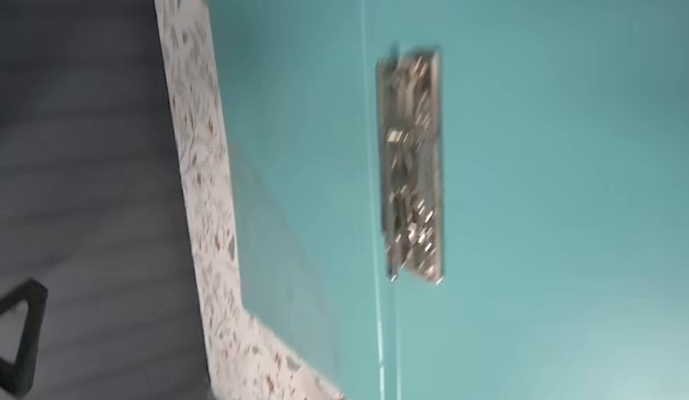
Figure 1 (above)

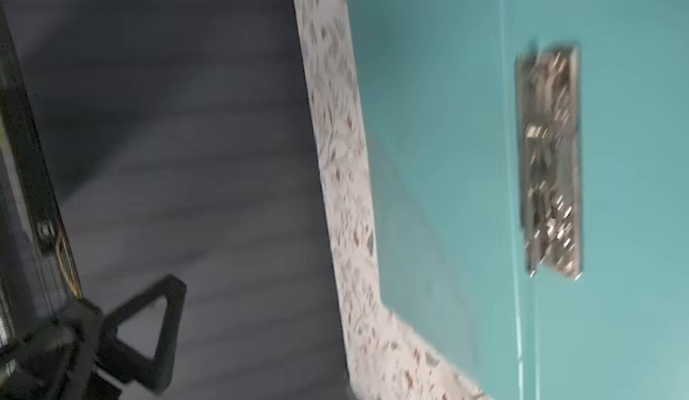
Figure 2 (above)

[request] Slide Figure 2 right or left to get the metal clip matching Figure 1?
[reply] Left
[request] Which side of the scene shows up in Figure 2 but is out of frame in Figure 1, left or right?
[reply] Left
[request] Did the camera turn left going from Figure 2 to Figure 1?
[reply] No
